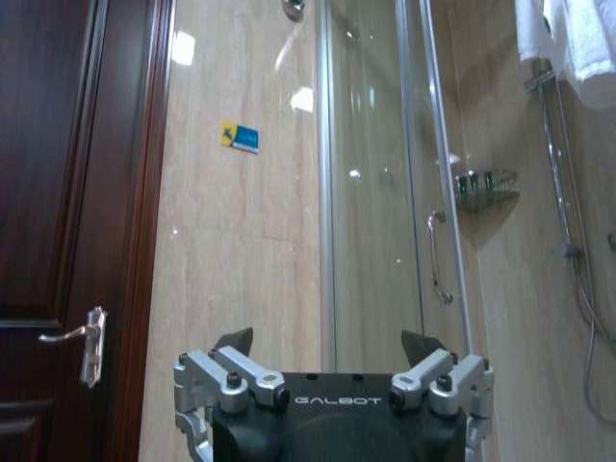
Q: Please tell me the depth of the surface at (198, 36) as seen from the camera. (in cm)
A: 99.1 centimeters.
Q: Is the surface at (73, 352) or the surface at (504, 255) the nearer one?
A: The surface at (73, 352).
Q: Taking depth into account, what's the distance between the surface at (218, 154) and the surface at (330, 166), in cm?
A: 38.2 centimeters.
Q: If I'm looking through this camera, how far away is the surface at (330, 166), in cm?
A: 110.8 centimeters.
